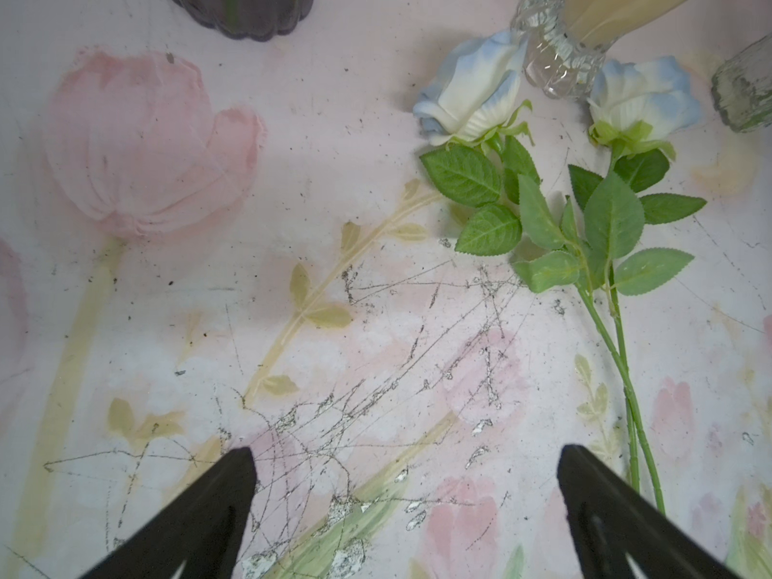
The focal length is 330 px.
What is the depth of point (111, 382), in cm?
17.7
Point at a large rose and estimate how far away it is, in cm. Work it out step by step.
Position in the image: (465, 103)
Endpoints: (440, 66), (510, 114)
Apparent size = √((510 − 440)² + (114 − 66)²) = 85 px
Physical size ≈ 5.4 cm
Depth = focal length × physical size ÷ apparent size = 330 × 5.4 ÷ 85 = 21.0 cm
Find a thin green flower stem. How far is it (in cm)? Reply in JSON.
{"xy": [584, 296], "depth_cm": 26.0}
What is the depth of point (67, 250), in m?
0.177
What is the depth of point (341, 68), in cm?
23.3
